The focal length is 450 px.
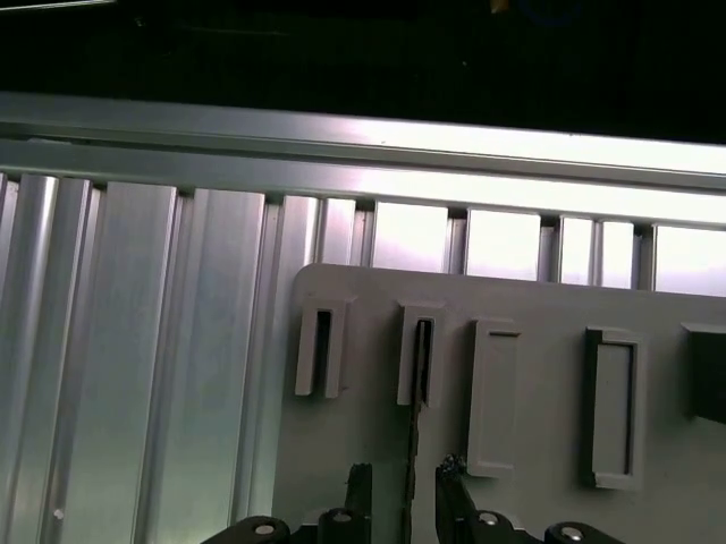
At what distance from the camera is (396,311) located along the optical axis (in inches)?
7.23

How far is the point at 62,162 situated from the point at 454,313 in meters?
0.180

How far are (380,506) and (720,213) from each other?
18.9cm

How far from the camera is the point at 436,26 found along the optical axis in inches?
31.52

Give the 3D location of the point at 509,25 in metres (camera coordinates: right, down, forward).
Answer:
(0.269, -0.459, 0.808)

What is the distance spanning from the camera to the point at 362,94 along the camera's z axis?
0.727 meters

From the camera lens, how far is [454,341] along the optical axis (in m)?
0.182

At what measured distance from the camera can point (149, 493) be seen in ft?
0.610

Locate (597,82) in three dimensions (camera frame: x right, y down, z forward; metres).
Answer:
(0.427, -0.355, 0.805)

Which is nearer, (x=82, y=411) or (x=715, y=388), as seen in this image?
(x=715, y=388)

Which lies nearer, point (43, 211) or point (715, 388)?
point (715, 388)

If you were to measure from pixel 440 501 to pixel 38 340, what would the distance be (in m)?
0.176

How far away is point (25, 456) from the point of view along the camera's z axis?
0.615 feet

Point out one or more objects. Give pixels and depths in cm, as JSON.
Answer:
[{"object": "grey fixture plate", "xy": [533, 312], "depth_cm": 18.2}]

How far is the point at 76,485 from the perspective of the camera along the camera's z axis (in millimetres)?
187

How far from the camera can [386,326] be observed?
0.601 feet

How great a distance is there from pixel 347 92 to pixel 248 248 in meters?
0.607
